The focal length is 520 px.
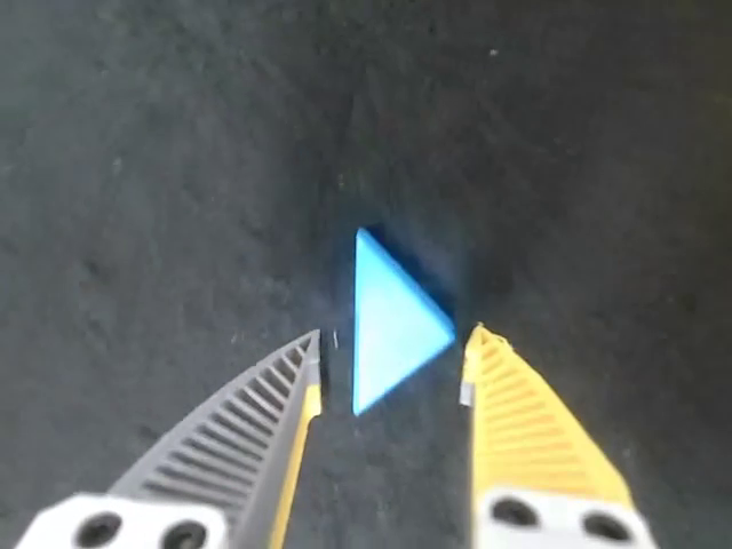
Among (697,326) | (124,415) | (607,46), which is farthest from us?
(124,415)

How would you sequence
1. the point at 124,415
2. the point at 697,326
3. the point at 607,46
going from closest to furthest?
the point at 607,46
the point at 697,326
the point at 124,415

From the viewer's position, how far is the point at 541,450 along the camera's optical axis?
89mm

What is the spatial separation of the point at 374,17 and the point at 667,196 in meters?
0.078

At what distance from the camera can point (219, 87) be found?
4.73 inches

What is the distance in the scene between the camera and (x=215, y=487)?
8.1 cm

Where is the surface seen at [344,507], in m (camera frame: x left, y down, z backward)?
(0.003, 0.074, -0.161)

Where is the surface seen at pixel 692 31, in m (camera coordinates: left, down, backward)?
(-0.071, -0.050, -0.109)

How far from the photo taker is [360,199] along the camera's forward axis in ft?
0.415

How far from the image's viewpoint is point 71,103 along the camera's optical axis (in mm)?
124

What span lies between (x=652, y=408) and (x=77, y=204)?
160 mm

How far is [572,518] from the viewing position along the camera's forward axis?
7.2 centimetres

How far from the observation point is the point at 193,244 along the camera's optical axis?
13.4cm

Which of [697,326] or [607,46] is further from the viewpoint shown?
[697,326]

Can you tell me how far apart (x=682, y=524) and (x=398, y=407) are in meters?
0.092

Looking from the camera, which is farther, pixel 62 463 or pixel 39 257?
pixel 62 463

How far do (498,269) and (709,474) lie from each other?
8.8cm

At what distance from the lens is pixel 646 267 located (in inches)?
4.99

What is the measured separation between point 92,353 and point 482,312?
0.109 meters

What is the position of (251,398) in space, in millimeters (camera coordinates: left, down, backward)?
(20, 26, -102)

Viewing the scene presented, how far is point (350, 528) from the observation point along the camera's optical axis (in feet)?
0.537

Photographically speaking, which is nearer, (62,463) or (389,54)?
(389,54)

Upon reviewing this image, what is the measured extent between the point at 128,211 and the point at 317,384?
6.6 centimetres
